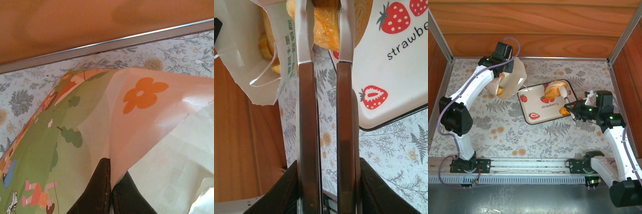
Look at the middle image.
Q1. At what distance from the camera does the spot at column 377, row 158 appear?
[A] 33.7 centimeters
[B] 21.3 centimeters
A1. [A] 33.7 centimeters

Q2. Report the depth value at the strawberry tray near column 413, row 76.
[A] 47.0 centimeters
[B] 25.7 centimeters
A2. [B] 25.7 centimeters

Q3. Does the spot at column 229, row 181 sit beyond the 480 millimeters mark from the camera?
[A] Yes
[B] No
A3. [A] Yes

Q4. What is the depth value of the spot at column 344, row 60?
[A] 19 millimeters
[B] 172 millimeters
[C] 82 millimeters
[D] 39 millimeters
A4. [C] 82 millimeters

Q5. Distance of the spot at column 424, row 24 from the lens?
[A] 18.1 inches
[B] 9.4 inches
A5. [B] 9.4 inches

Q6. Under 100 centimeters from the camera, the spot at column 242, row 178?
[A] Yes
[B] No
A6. [A] Yes

